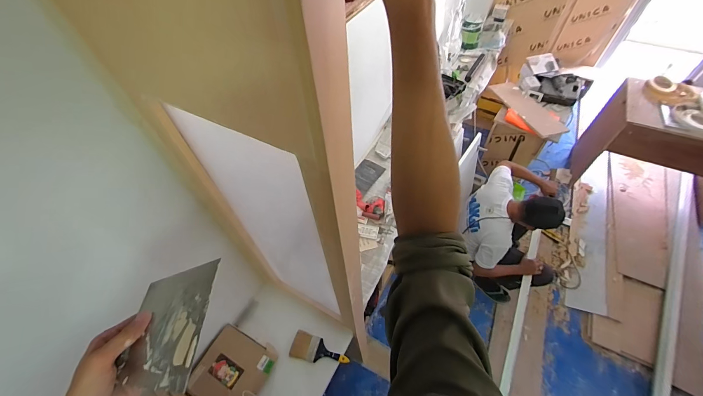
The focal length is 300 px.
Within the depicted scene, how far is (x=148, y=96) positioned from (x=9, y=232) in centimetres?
47.1

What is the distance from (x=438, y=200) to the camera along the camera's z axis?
1.022ft

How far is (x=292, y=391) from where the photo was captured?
4.002 feet

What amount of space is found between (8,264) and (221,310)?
0.759m

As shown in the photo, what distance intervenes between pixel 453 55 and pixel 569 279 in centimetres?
199.1

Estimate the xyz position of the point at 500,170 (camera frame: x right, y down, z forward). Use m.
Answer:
(0.973, -0.179, 1.939)

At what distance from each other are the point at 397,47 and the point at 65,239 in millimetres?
964

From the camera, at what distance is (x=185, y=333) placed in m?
0.327

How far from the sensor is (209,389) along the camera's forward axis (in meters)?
1.176

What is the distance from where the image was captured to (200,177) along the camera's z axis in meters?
0.820

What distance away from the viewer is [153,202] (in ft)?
3.069

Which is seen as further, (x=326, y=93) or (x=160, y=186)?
(x=160, y=186)

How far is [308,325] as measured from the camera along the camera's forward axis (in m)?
1.359

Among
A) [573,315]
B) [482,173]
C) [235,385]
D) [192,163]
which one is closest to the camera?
[192,163]

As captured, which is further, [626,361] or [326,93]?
[626,361]

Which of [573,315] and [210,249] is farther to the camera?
[573,315]

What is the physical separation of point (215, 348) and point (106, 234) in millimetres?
681

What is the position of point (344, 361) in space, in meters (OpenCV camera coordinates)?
(-0.031, 0.698, 1.269)

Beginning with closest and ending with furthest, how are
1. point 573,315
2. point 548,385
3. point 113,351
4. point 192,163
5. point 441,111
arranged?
point 441,111
point 113,351
point 192,163
point 548,385
point 573,315

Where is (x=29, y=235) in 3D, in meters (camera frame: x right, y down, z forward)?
(-0.764, 0.089, 0.704)

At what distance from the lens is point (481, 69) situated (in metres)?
2.454

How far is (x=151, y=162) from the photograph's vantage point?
3.032ft

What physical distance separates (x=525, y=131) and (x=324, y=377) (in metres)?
2.297
